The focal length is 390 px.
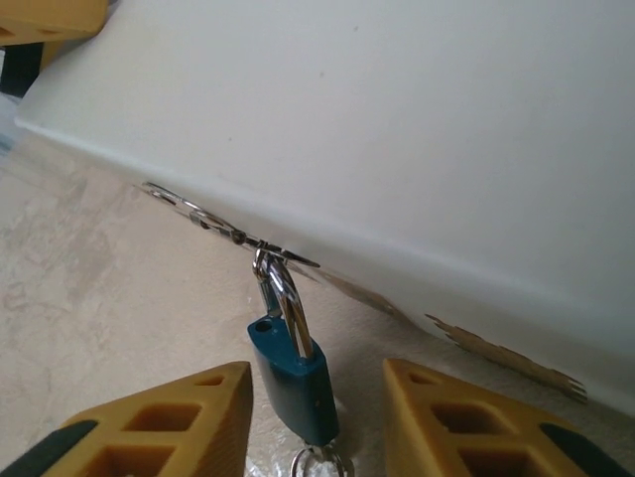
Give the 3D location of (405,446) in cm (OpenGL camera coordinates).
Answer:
(1.6, -3.8, -7.1)

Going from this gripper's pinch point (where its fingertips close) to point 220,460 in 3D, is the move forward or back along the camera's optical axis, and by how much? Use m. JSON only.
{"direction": "back", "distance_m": 0.027}

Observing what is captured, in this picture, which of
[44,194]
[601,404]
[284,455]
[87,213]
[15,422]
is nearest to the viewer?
[601,404]

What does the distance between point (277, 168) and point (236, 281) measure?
0.104 m

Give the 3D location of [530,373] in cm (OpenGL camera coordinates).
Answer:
(4.5, -2.9, -8.1)

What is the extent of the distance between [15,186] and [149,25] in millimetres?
433

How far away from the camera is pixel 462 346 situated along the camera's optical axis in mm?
97

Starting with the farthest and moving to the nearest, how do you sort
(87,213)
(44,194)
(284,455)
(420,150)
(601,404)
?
1. (44,194)
2. (87,213)
3. (284,455)
4. (601,404)
5. (420,150)

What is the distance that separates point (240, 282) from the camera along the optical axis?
0.519 ft

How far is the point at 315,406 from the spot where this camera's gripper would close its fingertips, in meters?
0.007

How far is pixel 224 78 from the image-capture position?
0.252ft

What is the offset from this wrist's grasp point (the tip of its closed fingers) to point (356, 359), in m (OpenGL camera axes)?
(0.012, -0.003, -0.022)

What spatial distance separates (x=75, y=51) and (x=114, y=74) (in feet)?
0.105

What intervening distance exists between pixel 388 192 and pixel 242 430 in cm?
6.2

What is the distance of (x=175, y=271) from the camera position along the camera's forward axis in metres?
0.186

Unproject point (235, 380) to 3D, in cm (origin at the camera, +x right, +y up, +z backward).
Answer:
(-1.6, -2.9, -7.9)

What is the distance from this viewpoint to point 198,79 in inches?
3.19

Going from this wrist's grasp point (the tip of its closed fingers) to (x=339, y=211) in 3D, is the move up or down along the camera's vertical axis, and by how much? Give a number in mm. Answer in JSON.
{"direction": "up", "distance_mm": 37}

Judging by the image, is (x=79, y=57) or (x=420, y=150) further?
(x=79, y=57)

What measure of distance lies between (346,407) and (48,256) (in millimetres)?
269

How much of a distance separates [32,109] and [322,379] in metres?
0.126

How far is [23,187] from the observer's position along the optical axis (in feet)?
1.325

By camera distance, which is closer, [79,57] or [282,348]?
[282,348]

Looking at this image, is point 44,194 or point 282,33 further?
point 44,194

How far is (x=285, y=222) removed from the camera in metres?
0.061

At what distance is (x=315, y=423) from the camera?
0.095 metres

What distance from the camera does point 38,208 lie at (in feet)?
1.135
